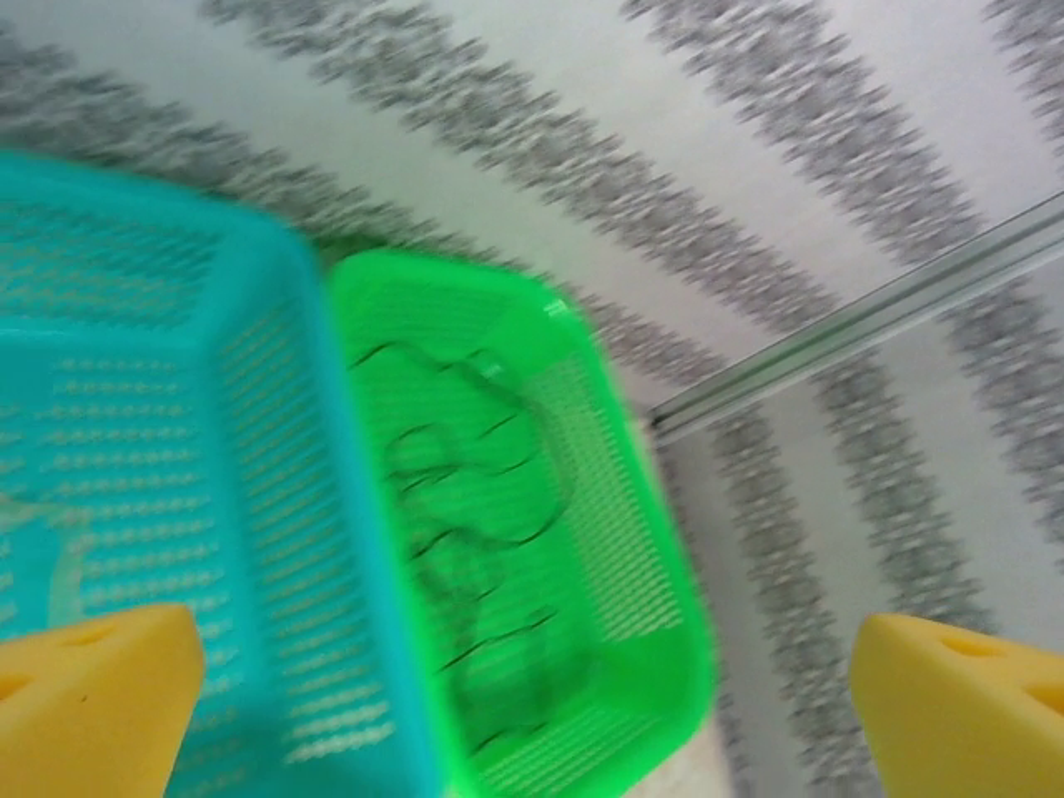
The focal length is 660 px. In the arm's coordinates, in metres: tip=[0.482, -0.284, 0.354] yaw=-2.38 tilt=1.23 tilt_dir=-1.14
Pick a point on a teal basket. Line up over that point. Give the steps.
Teal basket: pixel (183, 464)
Spot straight below the gripper: below the picture
Gap right in the picture ≈ 0.013 m
Gap up in the picture ≈ 0.176 m
Picture right, in the arm's axes = (cos(yaw), sin(yaw)) = (cos(-2.38), sin(-2.38)) = (-0.724, -0.690)
Picture up, in the arm's axes = (-sin(yaw), cos(yaw)) = (0.690, -0.724)
Move = gap right · picture right + gap up · picture up = 0.013 · (-0.724, -0.690) + 0.176 · (0.690, -0.724) = (0.112, -0.136) m
New position = tip + move = (0.482, -0.284) + (0.112, -0.136) = (0.594, -0.420) m
Distance to move = √(0.112² + (-0.136)²) = 0.176 m
Lined up to begin with (within 0.02 m)? 0.176 ≥ 0.02, so no
